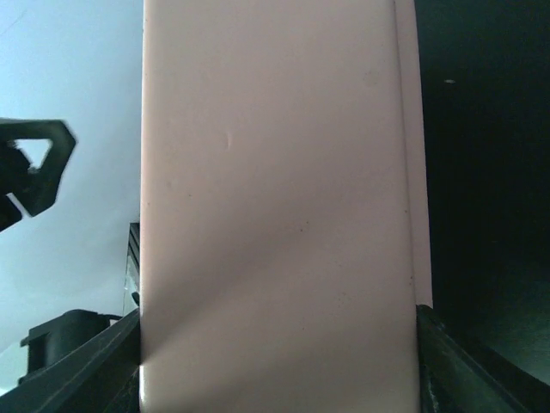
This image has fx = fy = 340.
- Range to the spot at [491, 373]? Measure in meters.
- 0.061m
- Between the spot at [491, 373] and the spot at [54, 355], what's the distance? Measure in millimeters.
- 434mm
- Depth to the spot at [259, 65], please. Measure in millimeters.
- 80mm
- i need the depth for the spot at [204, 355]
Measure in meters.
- 0.077m
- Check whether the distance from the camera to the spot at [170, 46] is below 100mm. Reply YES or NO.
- YES
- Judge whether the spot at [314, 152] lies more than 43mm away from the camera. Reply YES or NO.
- YES
